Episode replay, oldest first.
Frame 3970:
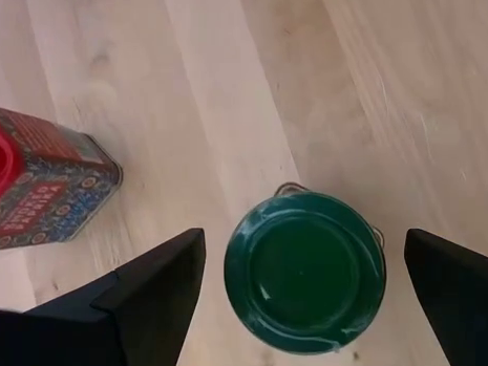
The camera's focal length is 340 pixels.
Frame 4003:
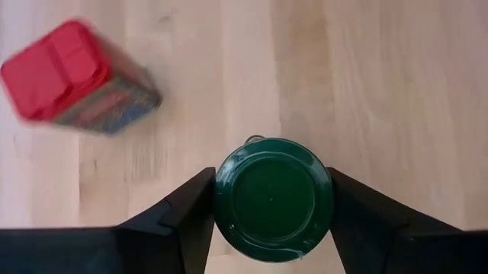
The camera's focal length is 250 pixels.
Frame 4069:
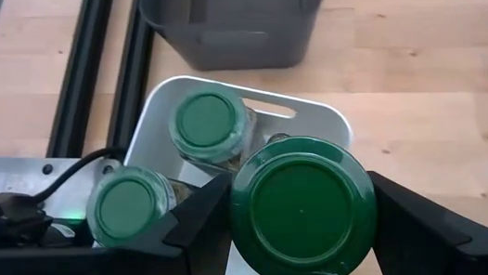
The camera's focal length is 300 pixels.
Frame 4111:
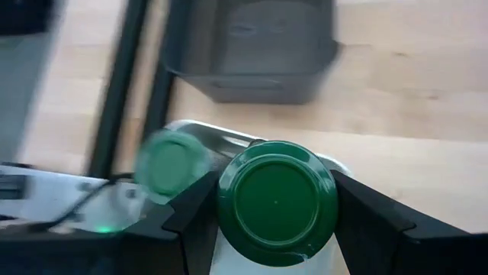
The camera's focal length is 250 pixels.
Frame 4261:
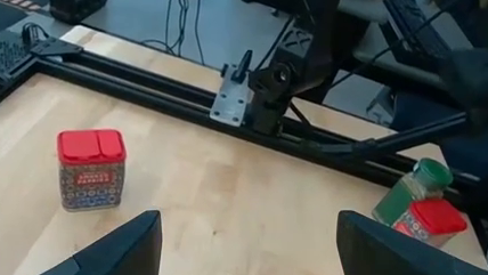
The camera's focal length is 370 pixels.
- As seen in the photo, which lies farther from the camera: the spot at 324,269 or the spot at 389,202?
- The spot at 389,202.
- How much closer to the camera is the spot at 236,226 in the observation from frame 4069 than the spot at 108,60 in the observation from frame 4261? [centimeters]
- 52.1 cm.
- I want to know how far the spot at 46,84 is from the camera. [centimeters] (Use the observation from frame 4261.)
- Roughly 54.1 cm.
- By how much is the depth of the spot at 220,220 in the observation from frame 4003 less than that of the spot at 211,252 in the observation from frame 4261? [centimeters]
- 31.8 cm.
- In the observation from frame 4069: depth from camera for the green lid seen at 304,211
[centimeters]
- Roughly 8.5 cm.
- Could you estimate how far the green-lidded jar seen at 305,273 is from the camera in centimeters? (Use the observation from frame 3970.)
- Roughly 9.0 cm.
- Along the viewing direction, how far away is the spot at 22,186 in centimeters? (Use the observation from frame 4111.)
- Roughly 26.1 cm.
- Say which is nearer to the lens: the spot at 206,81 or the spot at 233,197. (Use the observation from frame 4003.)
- The spot at 233,197.
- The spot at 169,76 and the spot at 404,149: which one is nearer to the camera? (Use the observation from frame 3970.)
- The spot at 404,149.
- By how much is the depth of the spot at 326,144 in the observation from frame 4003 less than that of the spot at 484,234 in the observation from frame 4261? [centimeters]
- 37.1 cm.
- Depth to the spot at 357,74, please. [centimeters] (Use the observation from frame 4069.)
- Roughly 27.8 cm.
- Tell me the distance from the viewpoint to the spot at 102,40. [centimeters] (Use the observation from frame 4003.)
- Roughly 16.2 cm.
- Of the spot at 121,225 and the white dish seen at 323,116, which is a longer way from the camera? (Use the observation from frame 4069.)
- The white dish seen at 323,116.
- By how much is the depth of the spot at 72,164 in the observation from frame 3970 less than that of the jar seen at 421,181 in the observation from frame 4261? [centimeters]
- 29.0 cm.
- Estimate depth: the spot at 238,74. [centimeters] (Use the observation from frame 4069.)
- Roughly 29.7 cm.
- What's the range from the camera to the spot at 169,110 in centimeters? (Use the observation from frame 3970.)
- Roughly 22.0 cm.
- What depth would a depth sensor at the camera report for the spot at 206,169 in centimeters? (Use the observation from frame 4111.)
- Roughly 13.8 cm.
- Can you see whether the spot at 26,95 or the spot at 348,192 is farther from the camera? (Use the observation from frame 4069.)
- The spot at 26,95.
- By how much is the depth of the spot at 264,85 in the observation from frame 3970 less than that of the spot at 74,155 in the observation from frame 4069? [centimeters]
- 8.0 cm.
